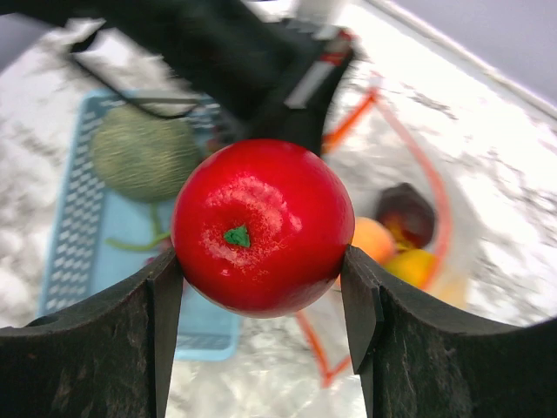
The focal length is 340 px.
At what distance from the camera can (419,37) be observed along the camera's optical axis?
0.520 meters

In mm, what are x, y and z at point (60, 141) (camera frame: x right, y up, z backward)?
(-314, 99, -485)

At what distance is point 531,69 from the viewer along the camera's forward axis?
479mm

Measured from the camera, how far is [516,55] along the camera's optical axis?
478 millimetres

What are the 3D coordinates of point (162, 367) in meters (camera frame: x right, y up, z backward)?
(-0.037, -0.050, -0.107)

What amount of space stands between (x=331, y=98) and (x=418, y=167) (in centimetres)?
30.1

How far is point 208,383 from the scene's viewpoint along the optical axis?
0.404m

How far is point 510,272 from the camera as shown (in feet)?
1.411

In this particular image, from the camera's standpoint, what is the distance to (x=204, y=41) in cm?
16.7

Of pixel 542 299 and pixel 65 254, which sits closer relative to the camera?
pixel 65 254

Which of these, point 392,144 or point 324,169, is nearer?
point 324,169

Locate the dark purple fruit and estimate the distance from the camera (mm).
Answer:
[406, 213], 386 mm

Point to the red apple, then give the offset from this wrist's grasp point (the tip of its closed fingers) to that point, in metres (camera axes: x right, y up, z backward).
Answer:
[262,225], offset (0.001, 0.013, 0.031)

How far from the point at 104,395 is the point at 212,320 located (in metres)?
0.361

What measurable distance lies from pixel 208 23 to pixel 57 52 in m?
0.498

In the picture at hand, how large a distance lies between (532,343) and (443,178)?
0.466 meters

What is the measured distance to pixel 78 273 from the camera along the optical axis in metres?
0.404

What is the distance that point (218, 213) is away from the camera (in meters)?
0.121

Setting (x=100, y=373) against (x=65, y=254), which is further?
(x=65, y=254)
